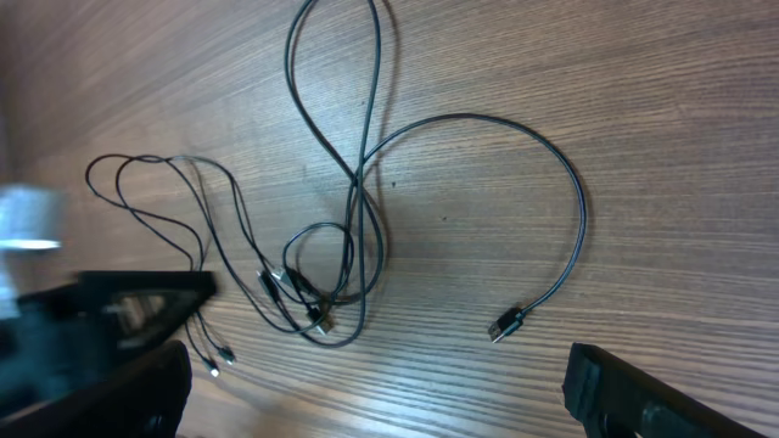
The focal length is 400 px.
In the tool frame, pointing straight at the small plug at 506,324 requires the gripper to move down.
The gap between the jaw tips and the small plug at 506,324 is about 9 inches.
